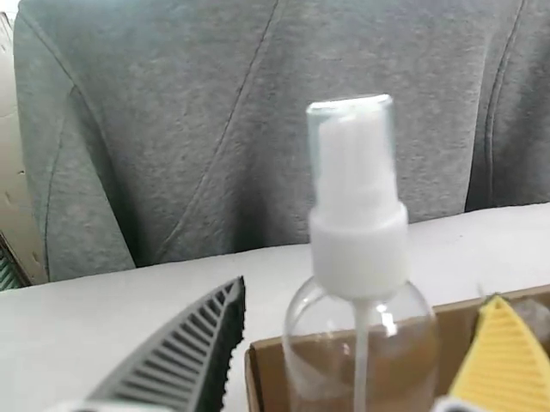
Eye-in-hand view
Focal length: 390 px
- Tell me the distance between the camera and point <70, 154>. Answer in cm.
- 30 centimetres
- In this picture, how far from the camera is point <28, 318>? Answer in cm.
- 27 centimetres
- Please tell me the depth of point <223, 93> as seen from the camera. Answer in cm.
- 29 centimetres
- How far is point <70, 154> located from point <135, 245>? Answer in cm.
- 10 centimetres
- What's the camera depth reading for point <119, 16>? Answer in cm.
- 27 centimetres
- Where along the depth axis is point <44, 326>, counting from the camera? Answer in cm.
- 26 centimetres
